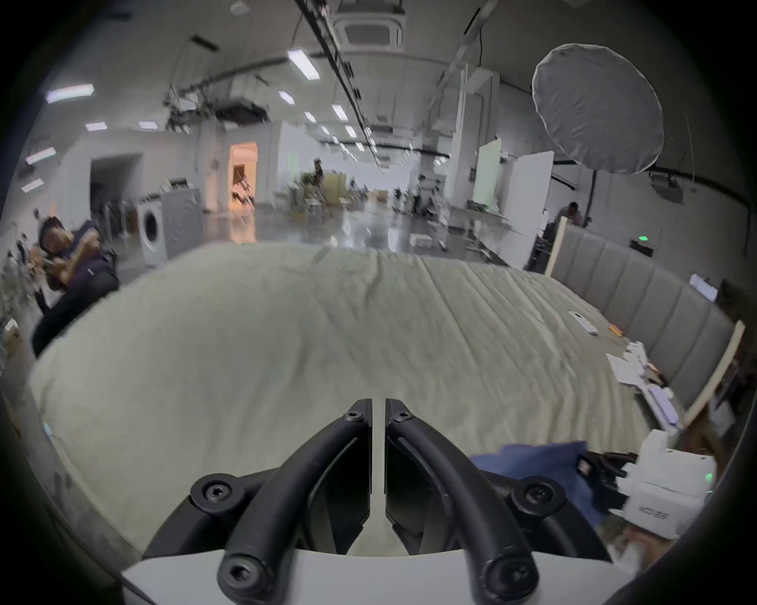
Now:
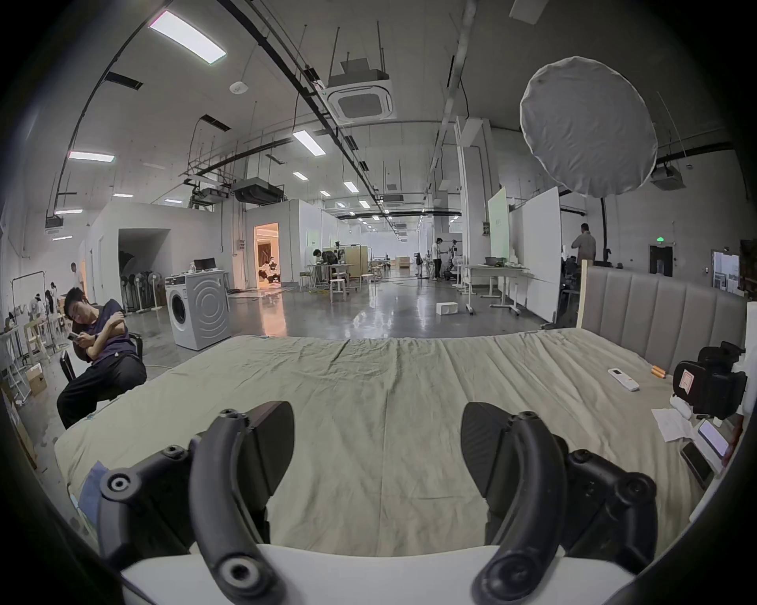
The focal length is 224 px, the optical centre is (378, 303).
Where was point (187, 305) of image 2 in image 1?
[160, 221]
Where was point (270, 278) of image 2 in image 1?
[243, 199]
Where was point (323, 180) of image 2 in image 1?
[311, 102]
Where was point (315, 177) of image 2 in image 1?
[303, 99]
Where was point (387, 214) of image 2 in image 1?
[372, 145]
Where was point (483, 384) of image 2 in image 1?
[457, 292]
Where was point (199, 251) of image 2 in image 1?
[172, 174]
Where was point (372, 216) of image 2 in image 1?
[357, 144]
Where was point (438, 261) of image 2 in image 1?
[417, 198]
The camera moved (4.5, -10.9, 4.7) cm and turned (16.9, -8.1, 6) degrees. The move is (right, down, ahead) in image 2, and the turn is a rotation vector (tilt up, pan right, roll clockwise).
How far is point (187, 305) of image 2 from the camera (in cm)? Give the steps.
Same point in image 1: (160, 221)
Lens distortion: too large to triangulate
Depth by eye: about 179.6 cm
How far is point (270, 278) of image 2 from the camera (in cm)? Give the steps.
Same point in image 1: (243, 199)
Lens distortion: too large to triangulate
Depth by eye: about 702.4 cm
